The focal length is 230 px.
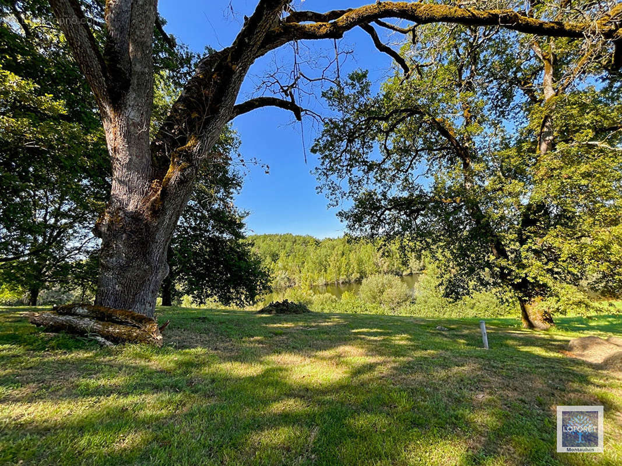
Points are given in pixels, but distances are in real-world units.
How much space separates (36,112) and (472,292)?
15.9 meters

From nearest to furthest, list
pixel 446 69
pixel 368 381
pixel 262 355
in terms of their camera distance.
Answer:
pixel 368 381 → pixel 262 355 → pixel 446 69

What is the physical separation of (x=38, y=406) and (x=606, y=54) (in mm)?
10775

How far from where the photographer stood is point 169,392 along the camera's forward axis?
2484 millimetres

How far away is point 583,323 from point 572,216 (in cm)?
1060

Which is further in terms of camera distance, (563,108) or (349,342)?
(563,108)

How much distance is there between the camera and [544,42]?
27.6 ft

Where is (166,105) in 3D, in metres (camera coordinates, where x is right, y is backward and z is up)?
(-5.92, -9.27, 5.21)

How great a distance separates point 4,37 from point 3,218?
4455 mm

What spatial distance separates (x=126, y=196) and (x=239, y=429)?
381cm

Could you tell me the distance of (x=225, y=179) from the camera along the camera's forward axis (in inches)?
482

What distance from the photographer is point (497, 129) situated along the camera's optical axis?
28.2 feet

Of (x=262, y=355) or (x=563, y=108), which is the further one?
(x=563, y=108)

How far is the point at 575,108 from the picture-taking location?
23.0ft

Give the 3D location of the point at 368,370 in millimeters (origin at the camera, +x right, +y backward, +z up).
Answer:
(909, -3568, -2162)

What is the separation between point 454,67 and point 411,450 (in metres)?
11.5

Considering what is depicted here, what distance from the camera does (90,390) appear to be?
2305mm

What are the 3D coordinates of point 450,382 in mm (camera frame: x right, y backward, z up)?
(1958, -3172, -2101)

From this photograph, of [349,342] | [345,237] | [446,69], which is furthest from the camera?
[345,237]

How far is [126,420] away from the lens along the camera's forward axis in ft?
6.43

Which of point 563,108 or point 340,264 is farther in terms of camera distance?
point 340,264

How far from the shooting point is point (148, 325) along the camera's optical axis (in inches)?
147

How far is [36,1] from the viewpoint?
570 centimetres
